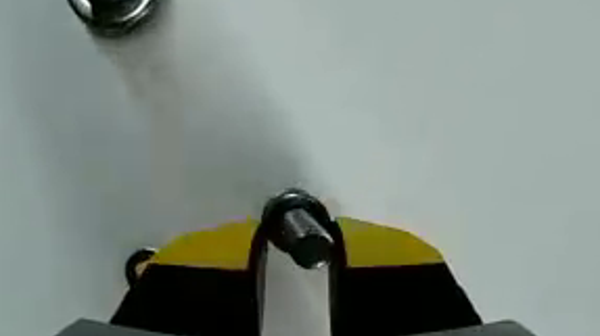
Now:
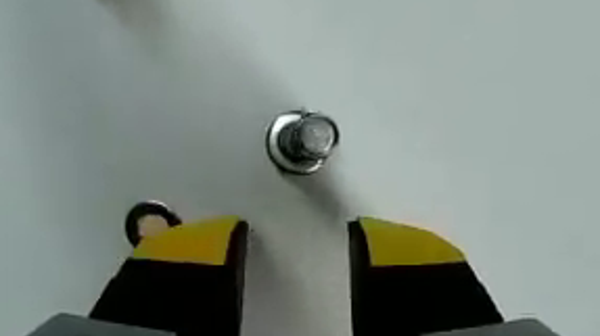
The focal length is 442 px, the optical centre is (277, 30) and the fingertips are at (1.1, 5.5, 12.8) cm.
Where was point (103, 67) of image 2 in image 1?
[107, 120]
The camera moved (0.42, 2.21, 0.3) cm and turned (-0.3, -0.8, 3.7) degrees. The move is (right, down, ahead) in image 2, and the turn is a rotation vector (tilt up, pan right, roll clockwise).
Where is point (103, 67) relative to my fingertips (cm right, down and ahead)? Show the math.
Match in image 1: (107, 120)
Lens distortion: large, but it mostly cancels out here
With the camera's turn undone = (107, 120) rotated by (0.3, 0.8, -3.7) degrees = (120, 128)
Disparity in y = 128 − 67 = 61 px
Pixels from centre = 128 − 30 = 98 px
Depth = (focal length × move down − pixels from centre × move ahead) ÷ disparity = (442 × 2.21 − 98 × 0.3) ÷ 61 = (976.82 − 29.4) ÷ 61 = 947.42 ÷ 61 = 15.5 cm
Right of the camera ≈ -6.5 cm
Down from the camera ≈ 1.4 cm
Offset = (right, down, depth) − fingertips = (-6.5, 1.4, 15.5) − (1.1, 5.5, 12.8) = (-7.6, -4.1, 2.7) cm
If I closed now, would that point be between the fingertips? no
